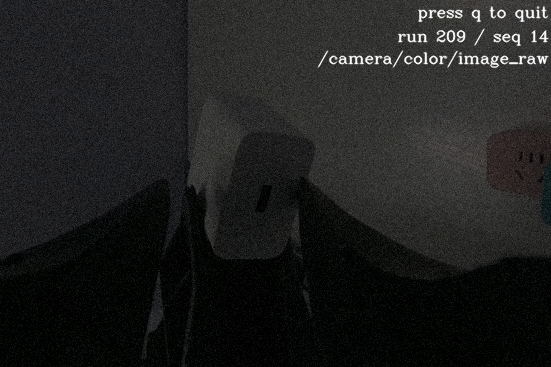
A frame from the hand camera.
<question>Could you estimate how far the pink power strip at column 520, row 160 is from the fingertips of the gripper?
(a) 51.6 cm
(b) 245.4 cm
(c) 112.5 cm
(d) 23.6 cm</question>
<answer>(d) 23.6 cm</answer>
